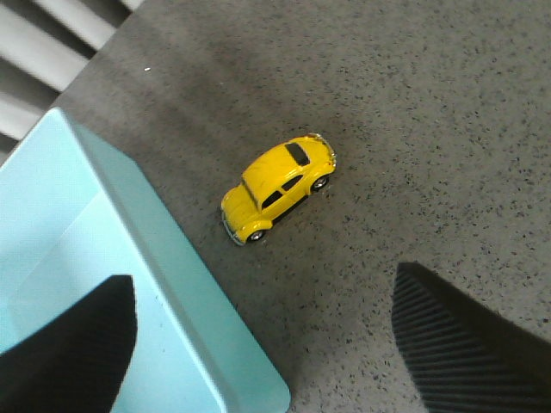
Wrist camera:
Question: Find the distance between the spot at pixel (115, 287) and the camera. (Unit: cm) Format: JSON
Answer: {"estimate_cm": 9.6}

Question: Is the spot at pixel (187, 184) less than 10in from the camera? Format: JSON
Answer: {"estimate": false}

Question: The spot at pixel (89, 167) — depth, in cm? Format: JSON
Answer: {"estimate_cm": 32.8}

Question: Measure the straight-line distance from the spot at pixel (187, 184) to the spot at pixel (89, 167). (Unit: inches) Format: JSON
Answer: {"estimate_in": 4.3}

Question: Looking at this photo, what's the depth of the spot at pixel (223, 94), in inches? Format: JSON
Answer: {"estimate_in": 17.2}

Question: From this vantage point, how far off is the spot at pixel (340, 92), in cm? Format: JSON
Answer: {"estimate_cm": 37.1}

